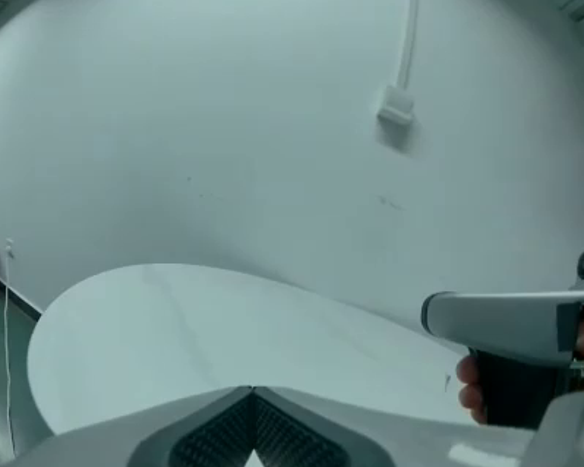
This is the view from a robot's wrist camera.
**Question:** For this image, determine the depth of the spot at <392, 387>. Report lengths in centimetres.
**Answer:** 30.8 centimetres.

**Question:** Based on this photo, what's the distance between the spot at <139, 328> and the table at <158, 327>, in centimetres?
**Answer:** 2.8 centimetres.

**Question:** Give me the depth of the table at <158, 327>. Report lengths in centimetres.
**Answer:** 25.9 centimetres.

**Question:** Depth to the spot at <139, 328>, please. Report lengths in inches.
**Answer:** 9.4 inches.

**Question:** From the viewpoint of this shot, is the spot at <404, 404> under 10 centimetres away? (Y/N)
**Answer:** N.

